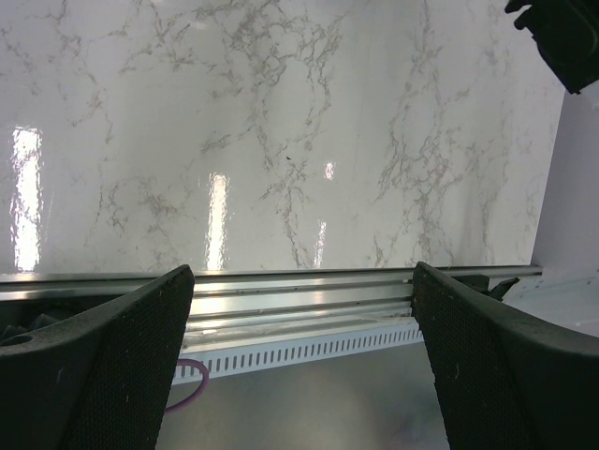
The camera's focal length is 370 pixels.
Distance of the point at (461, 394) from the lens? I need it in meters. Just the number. 0.104
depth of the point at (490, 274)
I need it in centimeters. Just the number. 72.9
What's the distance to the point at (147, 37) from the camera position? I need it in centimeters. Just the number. 37.3
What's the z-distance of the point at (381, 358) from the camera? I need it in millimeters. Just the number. 616
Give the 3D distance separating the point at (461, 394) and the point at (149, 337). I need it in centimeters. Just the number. 9.3
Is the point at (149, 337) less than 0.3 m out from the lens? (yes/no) yes
